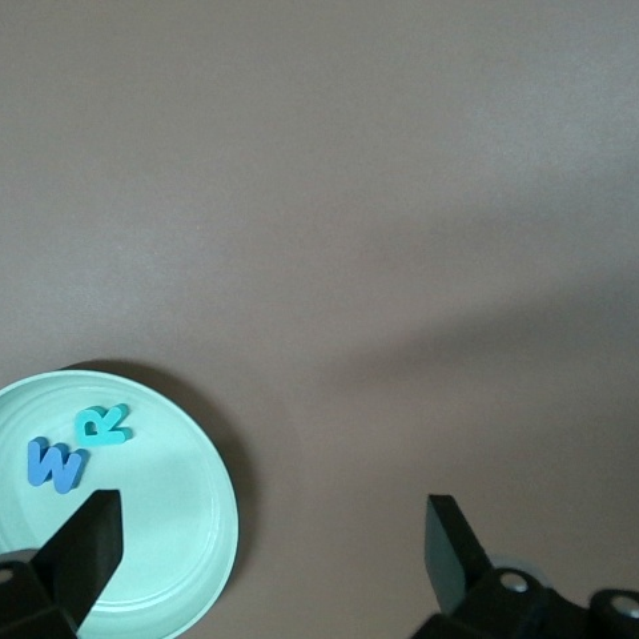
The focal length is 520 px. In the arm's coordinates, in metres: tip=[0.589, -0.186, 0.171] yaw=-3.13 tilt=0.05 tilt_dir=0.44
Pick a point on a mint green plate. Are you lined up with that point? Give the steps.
Mint green plate: pixel (168, 475)
Going straight down, the gripper lands at: (305, 389)
Offset right in the picture: about -0.095 m
Offset up in the picture: about -0.060 m
Picture right, in the arm's axes = (cos(yaw), sin(yaw)) = (cos(-3.13), sin(-3.13)) = (-1.000, -0.012)
Picture up, in the arm's axes = (-sin(yaw), cos(yaw)) = (0.012, -1.000)
Move = offset right * picture right + offset up * picture up = -0.095 * (-1.000, -0.012) + (-0.060) * (0.012, -1.000) = (0.094, 0.061) m
New position = tip + move = (0.589, -0.186) + (0.094, 0.061) = (0.683, -0.125) m
Distance to move = sqrt(0.094^2 + 0.061^2) = 0.112 m
Lined up (within 0.02 m)? 0.112 >= 0.02, so no
